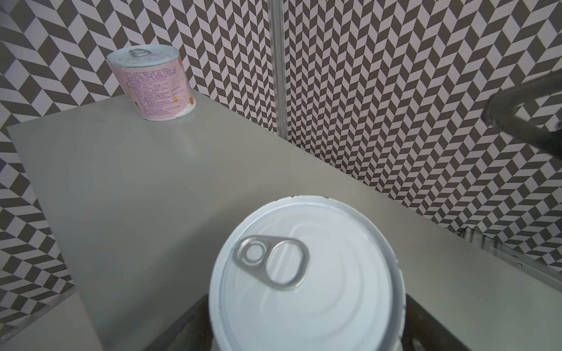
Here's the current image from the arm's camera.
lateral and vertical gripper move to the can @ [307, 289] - right by 3 millimetres, up by 22 millimetres
